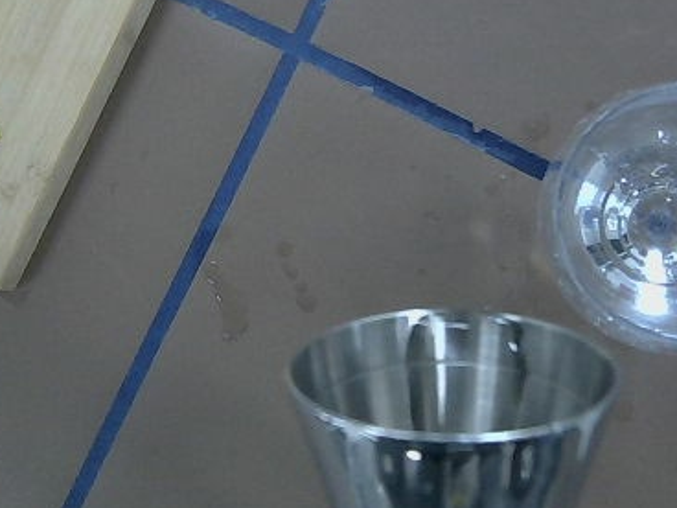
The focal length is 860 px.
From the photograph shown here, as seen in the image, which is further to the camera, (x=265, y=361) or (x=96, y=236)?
(x=96, y=236)

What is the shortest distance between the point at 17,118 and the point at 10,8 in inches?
2.38

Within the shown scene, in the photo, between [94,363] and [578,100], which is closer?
[578,100]

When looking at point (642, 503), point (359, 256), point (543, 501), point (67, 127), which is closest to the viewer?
point (543, 501)

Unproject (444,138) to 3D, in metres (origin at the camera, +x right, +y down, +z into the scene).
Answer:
(0.052, -0.056, 0.413)

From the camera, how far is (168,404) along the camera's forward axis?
18.02 inches

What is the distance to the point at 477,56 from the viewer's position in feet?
1.339

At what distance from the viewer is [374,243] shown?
42.4 cm

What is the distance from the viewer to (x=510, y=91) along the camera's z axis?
40.3 cm

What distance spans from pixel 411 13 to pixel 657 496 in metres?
0.255

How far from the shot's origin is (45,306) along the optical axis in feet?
1.574

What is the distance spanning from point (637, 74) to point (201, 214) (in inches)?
8.99

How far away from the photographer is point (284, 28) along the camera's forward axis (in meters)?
0.437

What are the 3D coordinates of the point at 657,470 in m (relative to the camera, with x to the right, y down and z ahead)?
(0.144, 0.098, 0.385)

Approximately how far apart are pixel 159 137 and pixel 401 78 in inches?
5.31

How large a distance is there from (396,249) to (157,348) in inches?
5.50

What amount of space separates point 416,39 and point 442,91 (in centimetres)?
2.9

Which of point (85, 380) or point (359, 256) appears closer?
point (359, 256)

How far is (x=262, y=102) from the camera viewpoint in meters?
0.441

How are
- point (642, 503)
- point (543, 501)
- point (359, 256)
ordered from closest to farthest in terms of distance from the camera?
point (543, 501), point (642, 503), point (359, 256)

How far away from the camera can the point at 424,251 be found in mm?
417

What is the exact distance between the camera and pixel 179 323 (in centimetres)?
45.6

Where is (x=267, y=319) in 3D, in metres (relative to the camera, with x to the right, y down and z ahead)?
(-0.036, 0.033, 0.441)
